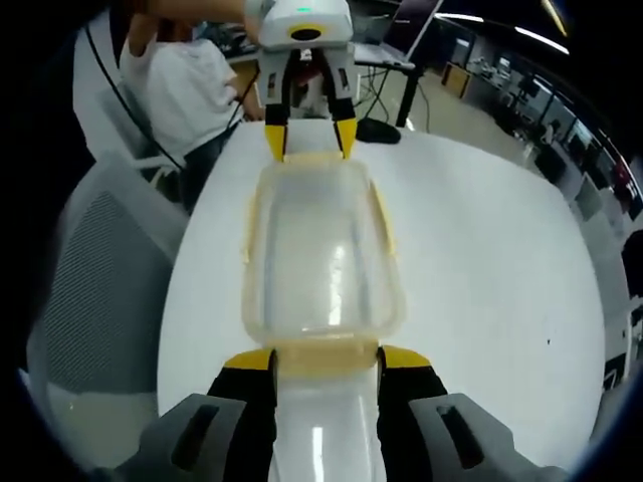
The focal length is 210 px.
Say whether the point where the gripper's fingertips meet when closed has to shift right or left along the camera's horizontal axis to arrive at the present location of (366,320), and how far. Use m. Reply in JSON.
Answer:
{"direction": "right", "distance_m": 0.025}

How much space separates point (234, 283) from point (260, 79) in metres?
0.225

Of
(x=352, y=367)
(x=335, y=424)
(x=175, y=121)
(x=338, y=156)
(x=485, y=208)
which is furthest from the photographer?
(x=175, y=121)

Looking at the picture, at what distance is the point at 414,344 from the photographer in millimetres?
201

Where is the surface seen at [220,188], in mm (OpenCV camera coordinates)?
(-163, -93, 297)

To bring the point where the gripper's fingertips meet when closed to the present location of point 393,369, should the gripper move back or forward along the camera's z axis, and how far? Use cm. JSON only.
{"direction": "back", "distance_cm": 4.7}

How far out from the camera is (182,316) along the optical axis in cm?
20.1

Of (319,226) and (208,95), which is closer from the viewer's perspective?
(319,226)

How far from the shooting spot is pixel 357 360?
0.112 metres

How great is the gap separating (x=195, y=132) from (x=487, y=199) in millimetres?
835

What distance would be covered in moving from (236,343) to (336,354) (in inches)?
5.28

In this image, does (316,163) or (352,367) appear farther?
(316,163)

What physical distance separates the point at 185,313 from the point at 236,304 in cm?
7.0

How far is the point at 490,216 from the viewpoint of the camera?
30.4 centimetres

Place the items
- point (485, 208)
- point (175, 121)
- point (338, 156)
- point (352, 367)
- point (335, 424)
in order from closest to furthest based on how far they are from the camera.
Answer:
point (352, 367)
point (335, 424)
point (338, 156)
point (485, 208)
point (175, 121)

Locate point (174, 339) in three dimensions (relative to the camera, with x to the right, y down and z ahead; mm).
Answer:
(-176, 108, 186)

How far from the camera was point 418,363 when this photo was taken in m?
0.082

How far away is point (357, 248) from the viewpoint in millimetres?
206

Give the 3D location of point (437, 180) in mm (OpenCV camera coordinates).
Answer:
(205, -123, 334)

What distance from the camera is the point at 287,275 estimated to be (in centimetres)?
19.3

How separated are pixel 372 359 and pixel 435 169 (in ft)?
1.221

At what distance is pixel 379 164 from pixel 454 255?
7.74 inches

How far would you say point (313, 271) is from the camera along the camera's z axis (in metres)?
0.196

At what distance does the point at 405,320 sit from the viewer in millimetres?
214

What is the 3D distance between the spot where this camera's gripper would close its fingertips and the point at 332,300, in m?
0.055

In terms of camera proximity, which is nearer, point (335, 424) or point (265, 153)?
point (335, 424)

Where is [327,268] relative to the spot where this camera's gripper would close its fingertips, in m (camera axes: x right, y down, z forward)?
(-0.009, -0.036, 0.069)
